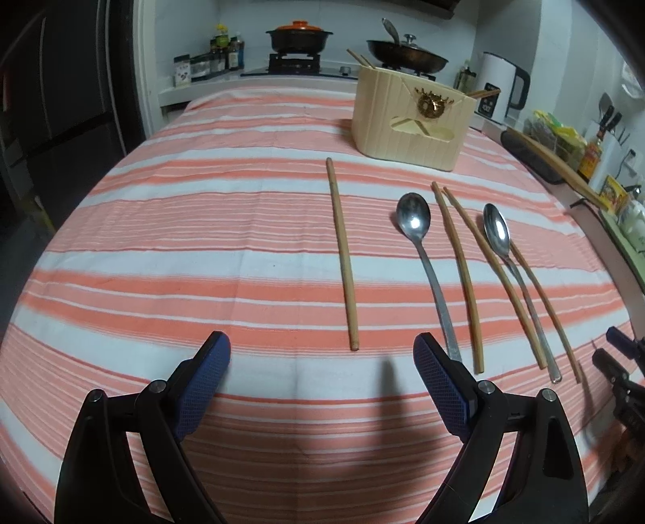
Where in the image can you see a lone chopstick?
column 343, row 258
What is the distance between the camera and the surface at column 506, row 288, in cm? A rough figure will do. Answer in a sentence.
It's about 17 centimetres away.
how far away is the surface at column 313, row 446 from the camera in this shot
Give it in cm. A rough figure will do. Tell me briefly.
10 centimetres, roughly.
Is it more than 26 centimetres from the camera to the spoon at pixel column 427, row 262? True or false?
false
